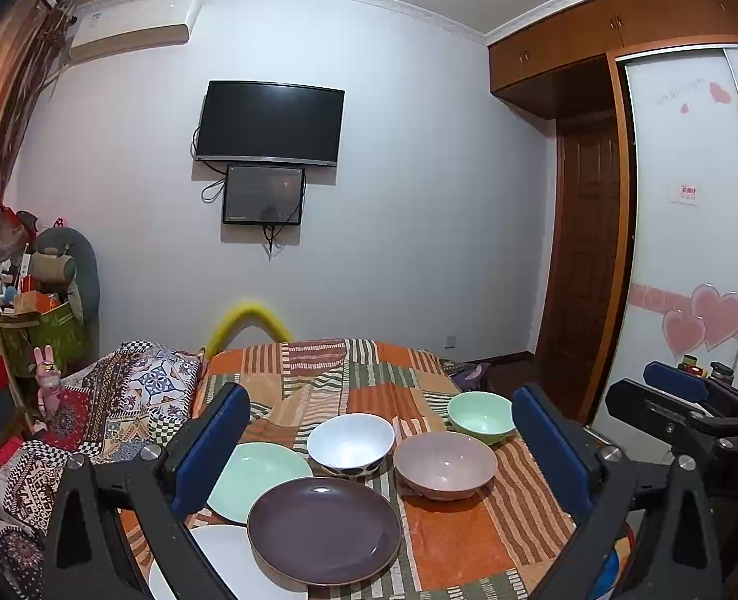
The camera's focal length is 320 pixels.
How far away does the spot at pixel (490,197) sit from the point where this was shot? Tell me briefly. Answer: The distance from the camera to the spot at pixel (490,197) is 192 cm.
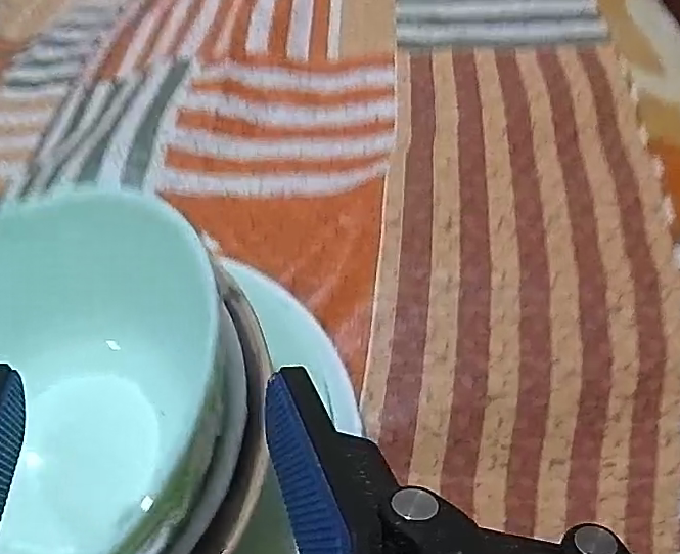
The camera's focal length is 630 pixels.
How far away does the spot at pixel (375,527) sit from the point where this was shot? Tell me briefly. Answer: The distance from the camera to the spot at pixel (375,527) is 8 cm.
